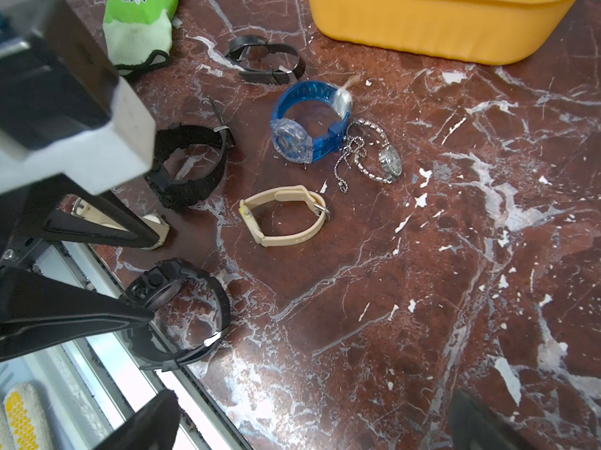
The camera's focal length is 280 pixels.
If the robot was trying to centre the chunky black watch at [156, 287], did its aim overshoot to the left? no
If y counts upward from the bottom of the image, does min(y of the chunky black watch at [156, 287], y of the green glove at [137, 21]) equal the y of the chunky black watch at [156, 287]? yes
If I want to set a napkin beside the green glove at [137, 21] on the side facing the dark watch at [270, 77], which side of the green glove at [137, 21] is that in the image, right or left? right
Is it false that the green glove at [137, 21] is closer to the camera than the chunky black watch at [156, 287]? yes
To slide the green glove at [137, 21] away from the dark watch at [270, 77], which way should I push it, right or left, from the camera's view? left
Subtracting the camera distance of the green glove at [137, 21] from that of the chunky black watch at [156, 287], is the result positive or negative? negative
